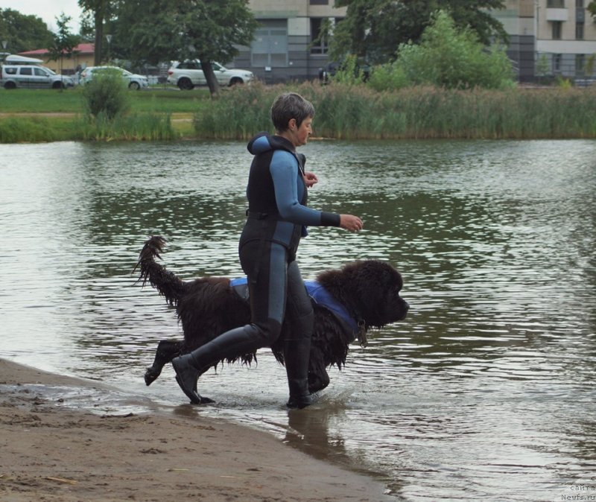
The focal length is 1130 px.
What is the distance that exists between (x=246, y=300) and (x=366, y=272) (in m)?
0.74

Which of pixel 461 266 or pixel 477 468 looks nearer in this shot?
pixel 477 468

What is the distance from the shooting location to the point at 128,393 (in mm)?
6801

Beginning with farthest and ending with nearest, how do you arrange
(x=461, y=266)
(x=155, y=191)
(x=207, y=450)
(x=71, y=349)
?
(x=155, y=191)
(x=461, y=266)
(x=71, y=349)
(x=207, y=450)

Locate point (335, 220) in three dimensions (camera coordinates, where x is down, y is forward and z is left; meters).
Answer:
(-0.16, 5.96, -0.20)

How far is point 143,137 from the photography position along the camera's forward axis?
36.0m

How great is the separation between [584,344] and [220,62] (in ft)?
183

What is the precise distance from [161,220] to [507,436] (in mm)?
11076

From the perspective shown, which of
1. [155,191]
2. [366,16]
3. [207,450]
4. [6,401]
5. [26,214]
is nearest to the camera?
[207,450]

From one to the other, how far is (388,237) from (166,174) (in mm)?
10732

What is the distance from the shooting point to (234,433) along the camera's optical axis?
579cm

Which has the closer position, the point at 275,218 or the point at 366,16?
the point at 275,218

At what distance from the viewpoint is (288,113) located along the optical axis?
615 cm

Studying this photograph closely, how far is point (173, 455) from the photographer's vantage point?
507cm

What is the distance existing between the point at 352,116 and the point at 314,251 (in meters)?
23.4

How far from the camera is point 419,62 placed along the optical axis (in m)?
44.3

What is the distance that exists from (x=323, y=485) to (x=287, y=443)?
36.7 inches

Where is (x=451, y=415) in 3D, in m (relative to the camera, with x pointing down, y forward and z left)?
(0.93, 6.35, -0.86)

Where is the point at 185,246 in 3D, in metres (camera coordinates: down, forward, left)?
(-0.06, 13.58, 1.36)

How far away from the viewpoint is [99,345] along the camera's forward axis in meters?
8.23

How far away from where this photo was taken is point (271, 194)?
6133 millimetres

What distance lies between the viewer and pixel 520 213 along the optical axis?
17.0 m

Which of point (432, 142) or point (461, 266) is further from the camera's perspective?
point (432, 142)
